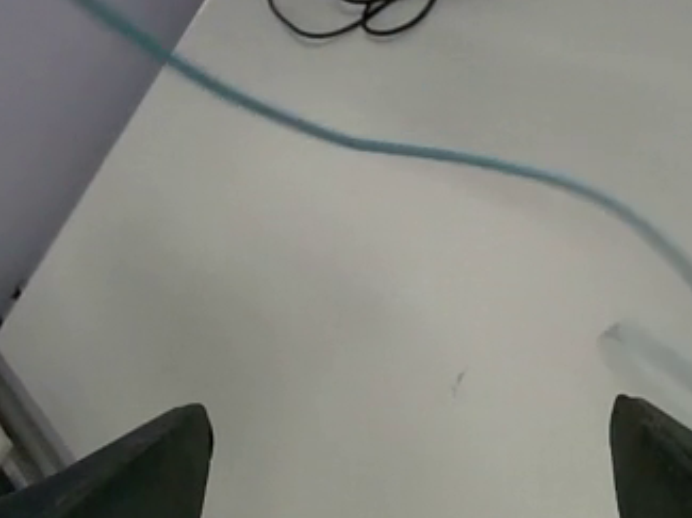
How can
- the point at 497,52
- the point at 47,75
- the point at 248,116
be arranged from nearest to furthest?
1. the point at 497,52
2. the point at 248,116
3. the point at 47,75

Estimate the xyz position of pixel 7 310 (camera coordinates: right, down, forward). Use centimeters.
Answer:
(-29.6, 4.6, 77.2)

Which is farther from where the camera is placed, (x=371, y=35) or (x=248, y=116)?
(x=248, y=116)

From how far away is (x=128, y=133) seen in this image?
28.04 inches

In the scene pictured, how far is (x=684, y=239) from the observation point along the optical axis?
348 millimetres

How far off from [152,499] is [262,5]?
1.913 ft

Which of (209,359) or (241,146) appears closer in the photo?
(209,359)

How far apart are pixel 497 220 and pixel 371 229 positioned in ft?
0.275

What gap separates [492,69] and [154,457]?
0.385m

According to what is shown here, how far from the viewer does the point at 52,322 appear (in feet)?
2.185

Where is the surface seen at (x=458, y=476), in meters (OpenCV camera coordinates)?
(0.051, 0.098, 0.373)

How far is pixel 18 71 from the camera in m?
0.724

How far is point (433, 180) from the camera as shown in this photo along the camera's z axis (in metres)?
0.463

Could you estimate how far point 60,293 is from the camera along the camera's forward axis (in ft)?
2.222

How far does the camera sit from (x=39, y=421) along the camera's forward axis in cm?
62.2

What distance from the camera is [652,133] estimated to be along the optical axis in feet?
1.252

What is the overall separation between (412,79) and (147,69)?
1.154 ft

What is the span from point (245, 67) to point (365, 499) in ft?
1.167

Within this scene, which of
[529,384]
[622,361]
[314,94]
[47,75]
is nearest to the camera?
[622,361]

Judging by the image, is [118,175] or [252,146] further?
[118,175]

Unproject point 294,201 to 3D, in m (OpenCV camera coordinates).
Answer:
(-0.030, -0.035, 0.533)

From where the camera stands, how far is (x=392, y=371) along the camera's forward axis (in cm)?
42.4

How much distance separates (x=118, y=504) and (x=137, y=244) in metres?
0.539
